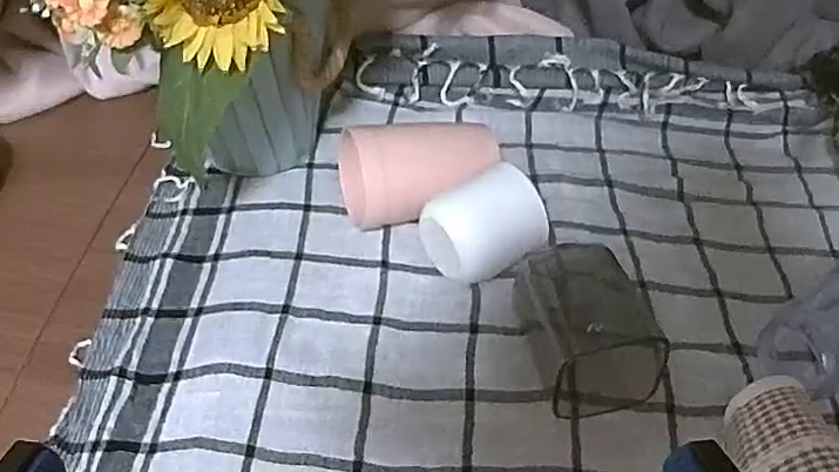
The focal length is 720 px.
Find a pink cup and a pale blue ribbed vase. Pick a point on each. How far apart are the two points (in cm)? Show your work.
Pink cup: pixel (394, 168), depth ≈ 48.2 cm
Pale blue ribbed vase: pixel (270, 130), depth ≈ 55.2 cm
Gap in the image plane ≈ 10.0 cm
Depth gap = 55.2 − 48.2 = 7.0 cm
Total distance = √(gap in the image plane² + depth gap²) = √(10.0² + 7.0²) = 12.2 cm
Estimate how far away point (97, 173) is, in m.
0.610
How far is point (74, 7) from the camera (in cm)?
38.7
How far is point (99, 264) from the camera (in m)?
0.520
